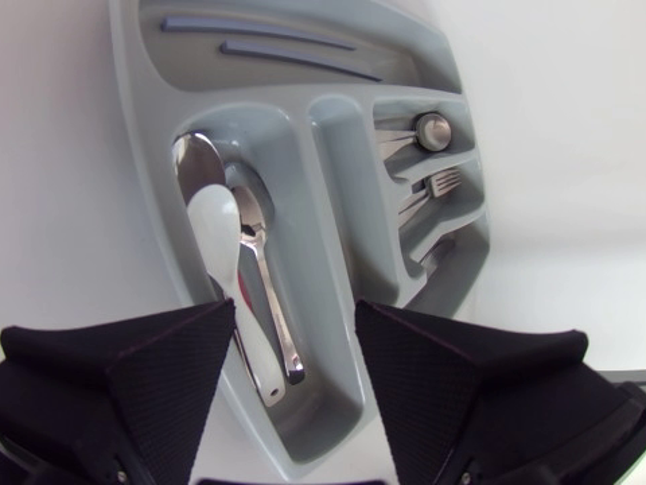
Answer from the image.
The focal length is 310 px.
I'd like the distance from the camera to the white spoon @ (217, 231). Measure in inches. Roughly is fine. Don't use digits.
five inches
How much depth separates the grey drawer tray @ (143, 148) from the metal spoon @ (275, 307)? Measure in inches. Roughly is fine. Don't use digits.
three inches
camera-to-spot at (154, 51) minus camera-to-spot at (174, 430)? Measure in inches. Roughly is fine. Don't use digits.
two inches
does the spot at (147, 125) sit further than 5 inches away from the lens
no
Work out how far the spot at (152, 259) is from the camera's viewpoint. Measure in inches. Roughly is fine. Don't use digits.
five inches
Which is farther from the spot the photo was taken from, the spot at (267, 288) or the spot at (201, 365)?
the spot at (267, 288)
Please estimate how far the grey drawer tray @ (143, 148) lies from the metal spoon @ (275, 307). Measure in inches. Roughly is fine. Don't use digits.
four inches
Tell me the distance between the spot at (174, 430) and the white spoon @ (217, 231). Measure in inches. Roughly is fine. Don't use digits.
three inches
